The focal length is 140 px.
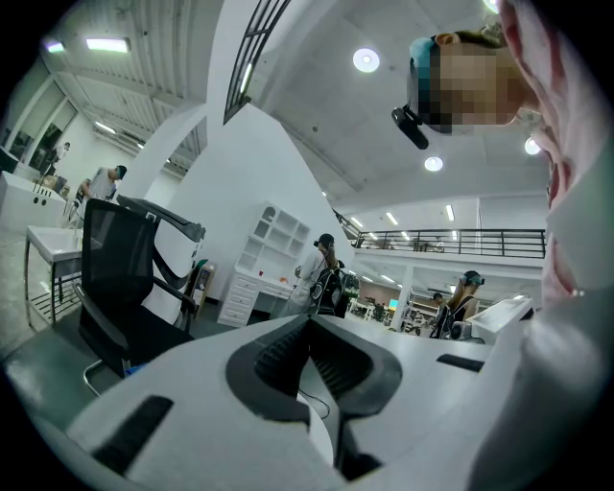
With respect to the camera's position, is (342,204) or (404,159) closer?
(404,159)

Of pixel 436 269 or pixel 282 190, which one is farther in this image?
pixel 436 269

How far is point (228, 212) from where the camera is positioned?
205.0 centimetres

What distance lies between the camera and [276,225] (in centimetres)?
228.7

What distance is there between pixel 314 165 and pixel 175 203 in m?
6.081

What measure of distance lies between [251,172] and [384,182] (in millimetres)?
5820

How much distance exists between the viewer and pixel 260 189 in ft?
7.519

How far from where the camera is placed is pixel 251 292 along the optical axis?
5.796 feet

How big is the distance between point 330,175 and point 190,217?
6307mm

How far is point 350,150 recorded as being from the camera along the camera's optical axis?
4.972 meters

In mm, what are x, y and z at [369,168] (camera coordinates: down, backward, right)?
(-3240, -5417, 2699)

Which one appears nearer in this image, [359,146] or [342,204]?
[359,146]

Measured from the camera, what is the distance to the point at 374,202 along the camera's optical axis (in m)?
6.042

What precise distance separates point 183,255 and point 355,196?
7.436 meters

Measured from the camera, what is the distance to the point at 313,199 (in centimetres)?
286.8

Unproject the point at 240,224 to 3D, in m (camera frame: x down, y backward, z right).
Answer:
(-0.311, -2.148, -1.034)

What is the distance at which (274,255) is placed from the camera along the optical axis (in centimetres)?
236.2

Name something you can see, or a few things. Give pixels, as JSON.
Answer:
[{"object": "black office chair", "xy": [126, 289]}]
